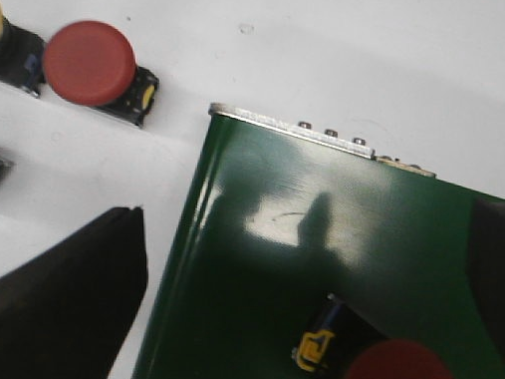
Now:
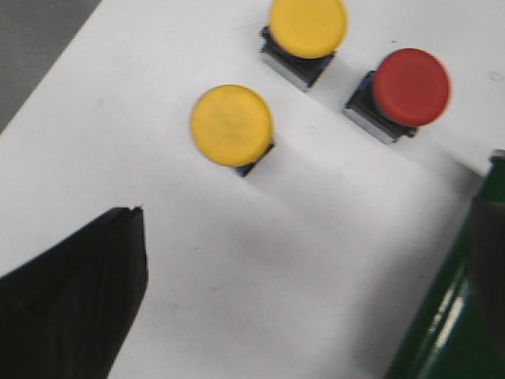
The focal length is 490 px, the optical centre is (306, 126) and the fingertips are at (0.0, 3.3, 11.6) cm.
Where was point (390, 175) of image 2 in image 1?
[154, 160]
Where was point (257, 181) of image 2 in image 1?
[5, 208]
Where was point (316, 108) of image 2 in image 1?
[56, 111]
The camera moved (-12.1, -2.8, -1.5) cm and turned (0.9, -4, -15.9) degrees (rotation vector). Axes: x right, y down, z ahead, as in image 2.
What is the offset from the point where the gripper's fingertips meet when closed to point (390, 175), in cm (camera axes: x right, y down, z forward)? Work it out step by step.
In image 1: (154, 160)
Lens distortion: small
Corrected for the turn = (154, 160) rotated by (-0.9, 4, 15.9) degrees = (186, 129)
Disparity in x = 186 - 390 = -204 px
Pixels from centre = 186 - 306 = -120 px
Depth = (focal length * move right - pixels from centre * move ahead) / disparity = (490 * (-12.1) - (-120) * (-1.5)) / (-204) = (-5929 - 180) / (-204) = -6109 / (-204) = 29.9 cm
Right of the camera = (x - centre x) * depth / focal length = (390 - 306) * 29.9 / 490 = 5.1 cm
Down from the camera = (y - centre y) * depth / focal length = (175 - 126) * 29.9 / 490 = 3.0 cm
Offset = (right, down, depth) - fingertips = (5.1, 3.0, 29.9) - (0.0, 3.3, 11.6) = (5.1, -0.3, 18.3) cm
Would the fingertips close on that exact spot? no
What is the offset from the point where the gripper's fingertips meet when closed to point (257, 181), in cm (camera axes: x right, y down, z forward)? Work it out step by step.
In image 1: (5, 208)
Lens distortion: small
Corrected for the turn = (5, 208) rotated by (-0.9, 4, 15.9) degrees = (38, 135)
Disparity in x = 38 - 257 = -219 px
Pixels from centre = 38 - 306 = -268 px
Depth = (focal length * move right - pixels from centre * move ahead) / disparity = (490 * (-12.1) - (-268) * (-1.5)) / (-219) = (-5929 - 402) / (-219) = -6331 / (-219) = 28.9 cm
Right of the camera = (x - centre x) * depth / focal length = (257 - 306) * 28.9 / 490 = -2.9 cm
Down from the camera = (y - centre y) * depth / focal length = (181 - 126) * 28.9 / 490 = 3.2 cm
Offset = (right, down, depth) - fingertips = (-2.9, 3.2, 28.9) - (0.0, 3.3, 11.6) = (-2.9, -0.1, 17.3) cm
Would the fingertips close on that exact spot? no
